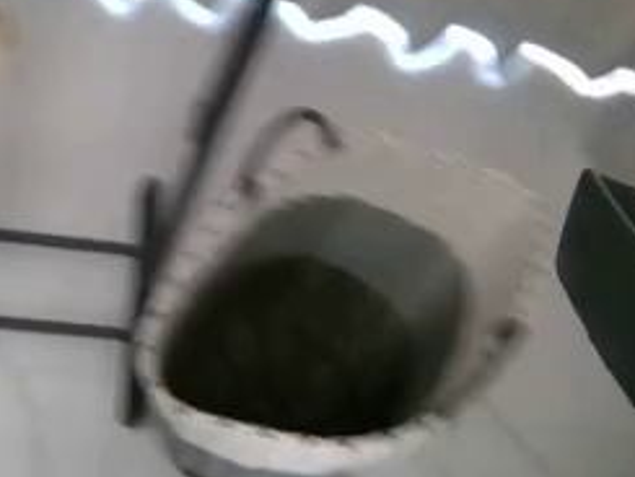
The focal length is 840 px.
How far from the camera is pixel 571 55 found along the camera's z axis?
174.9 cm

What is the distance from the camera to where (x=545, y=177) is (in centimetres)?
166.8

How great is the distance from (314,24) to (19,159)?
62.8cm

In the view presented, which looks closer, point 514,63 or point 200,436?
point 200,436

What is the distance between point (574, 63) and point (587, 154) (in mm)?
186

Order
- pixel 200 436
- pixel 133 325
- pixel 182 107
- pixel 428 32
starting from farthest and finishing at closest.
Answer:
pixel 428 32 > pixel 182 107 > pixel 133 325 > pixel 200 436

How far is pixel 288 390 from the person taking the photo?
1.29 m

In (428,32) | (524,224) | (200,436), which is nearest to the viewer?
(200,436)

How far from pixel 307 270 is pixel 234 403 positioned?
0.22 metres

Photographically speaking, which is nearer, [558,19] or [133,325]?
[133,325]

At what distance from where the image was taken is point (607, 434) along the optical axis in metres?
1.47

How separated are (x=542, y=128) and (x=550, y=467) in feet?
2.19

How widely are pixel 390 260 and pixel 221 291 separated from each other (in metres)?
0.24

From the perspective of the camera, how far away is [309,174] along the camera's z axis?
1.01 meters

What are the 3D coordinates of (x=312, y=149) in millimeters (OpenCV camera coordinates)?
(-9, -102, 959)

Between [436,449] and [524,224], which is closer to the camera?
[524,224]

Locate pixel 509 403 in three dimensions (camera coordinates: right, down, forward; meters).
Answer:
(0.303, 0.265, 1.430)

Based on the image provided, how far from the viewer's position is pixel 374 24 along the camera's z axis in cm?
164.4

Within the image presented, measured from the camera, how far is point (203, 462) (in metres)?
0.98

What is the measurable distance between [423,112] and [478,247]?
1.859 feet

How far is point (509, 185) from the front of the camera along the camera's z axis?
3.501ft

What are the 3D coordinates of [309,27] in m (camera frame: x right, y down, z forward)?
(-0.019, -0.402, 1.607)

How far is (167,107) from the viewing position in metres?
1.44
